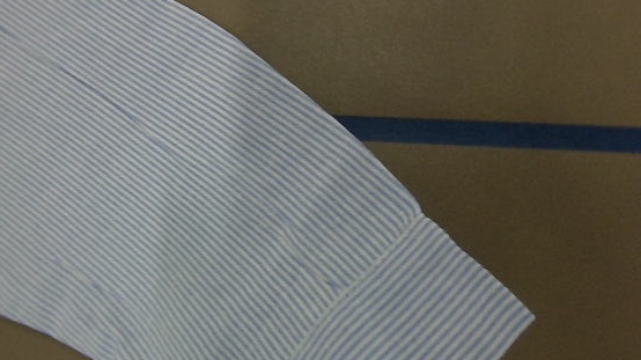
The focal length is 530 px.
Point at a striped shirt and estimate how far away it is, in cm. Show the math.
Position in the image: (120, 182)
Edge pixels: (73, 348), (262, 60)
Size in pixels = √((262 − 73)² + (348 − 60)²) = 344 px
Real size ≈ 14.0 cm
Depth = focal length × real size / size in pixels = 530 × 14.0 / 344 = 21.6 cm
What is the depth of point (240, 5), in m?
0.22
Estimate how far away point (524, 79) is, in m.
0.21
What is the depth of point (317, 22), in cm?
21.7
